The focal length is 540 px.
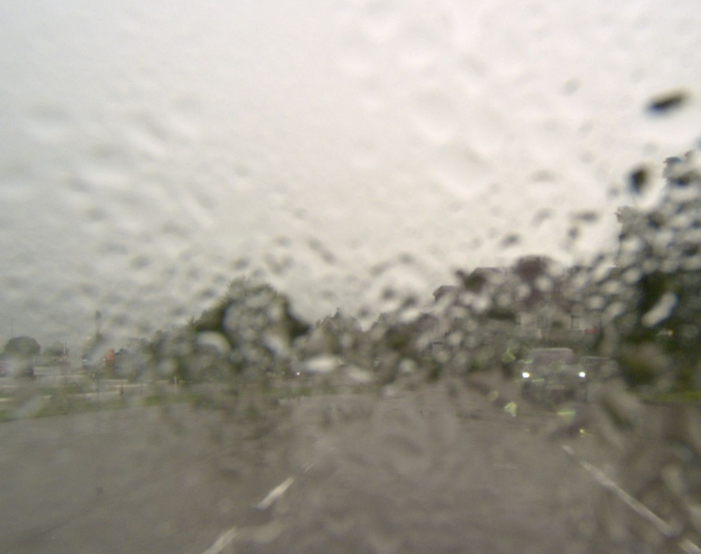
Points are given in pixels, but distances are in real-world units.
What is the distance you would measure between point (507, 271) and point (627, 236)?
50.9 meters

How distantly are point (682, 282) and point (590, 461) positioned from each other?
33.7 ft

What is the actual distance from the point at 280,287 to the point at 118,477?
725 inches

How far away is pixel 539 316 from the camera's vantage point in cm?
6030

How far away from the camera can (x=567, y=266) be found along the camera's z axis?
63895 mm

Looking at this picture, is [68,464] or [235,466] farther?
[68,464]

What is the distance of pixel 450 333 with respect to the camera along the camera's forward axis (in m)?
53.8

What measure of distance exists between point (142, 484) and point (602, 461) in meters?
6.30

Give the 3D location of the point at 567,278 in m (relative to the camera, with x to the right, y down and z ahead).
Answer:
(26.94, 0.08, 63.89)

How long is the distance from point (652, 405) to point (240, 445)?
1029 centimetres

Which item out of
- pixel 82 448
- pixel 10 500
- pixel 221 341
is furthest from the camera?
pixel 221 341

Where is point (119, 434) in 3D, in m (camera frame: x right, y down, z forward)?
(-4.61, 3.28, 11.51)

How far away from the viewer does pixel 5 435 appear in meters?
11.9

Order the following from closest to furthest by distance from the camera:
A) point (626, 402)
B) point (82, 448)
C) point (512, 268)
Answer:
point (82, 448) → point (626, 402) → point (512, 268)

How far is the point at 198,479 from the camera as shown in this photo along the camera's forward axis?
7289 mm

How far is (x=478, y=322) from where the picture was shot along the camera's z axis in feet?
147

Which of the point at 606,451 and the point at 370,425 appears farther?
the point at 370,425

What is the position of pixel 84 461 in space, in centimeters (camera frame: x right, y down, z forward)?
(-408, 292, 883)

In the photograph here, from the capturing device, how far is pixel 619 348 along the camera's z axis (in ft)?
120

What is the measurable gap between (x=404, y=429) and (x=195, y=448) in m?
4.00

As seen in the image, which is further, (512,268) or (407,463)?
(512,268)

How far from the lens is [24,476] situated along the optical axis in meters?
7.95

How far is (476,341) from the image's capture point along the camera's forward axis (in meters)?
45.4
